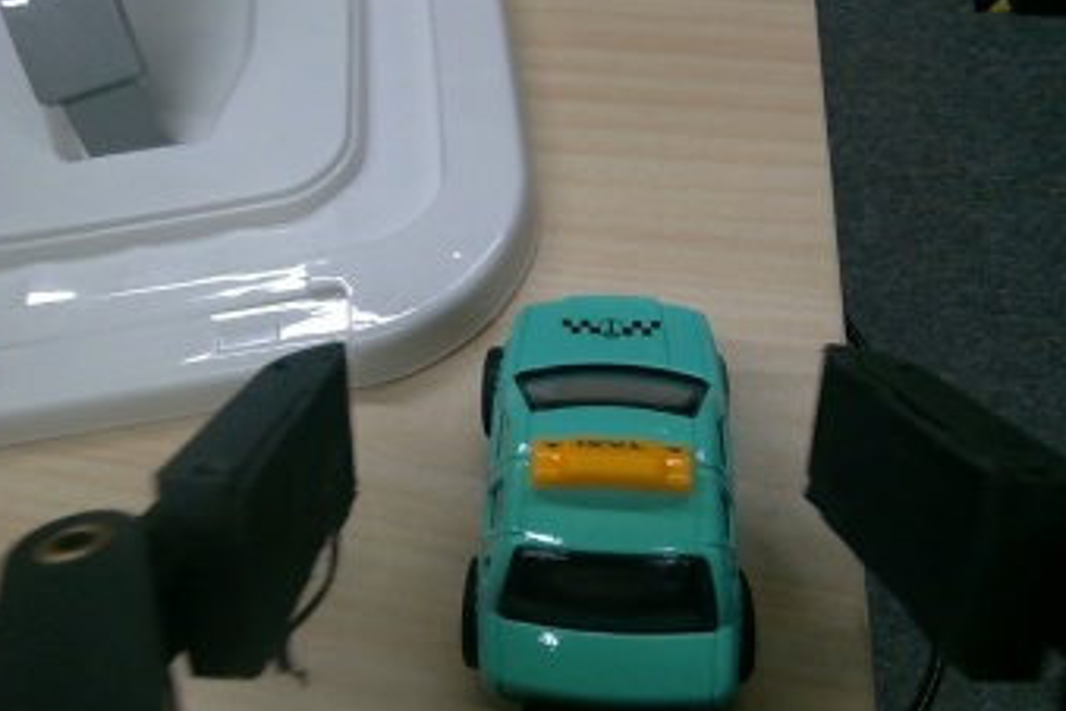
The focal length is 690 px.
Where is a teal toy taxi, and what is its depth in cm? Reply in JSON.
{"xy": [602, 508], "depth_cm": 8.9}
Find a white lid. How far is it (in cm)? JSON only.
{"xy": [249, 300], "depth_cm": 13.1}
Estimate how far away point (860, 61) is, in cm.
101.8
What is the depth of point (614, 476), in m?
0.09
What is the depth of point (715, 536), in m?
0.09
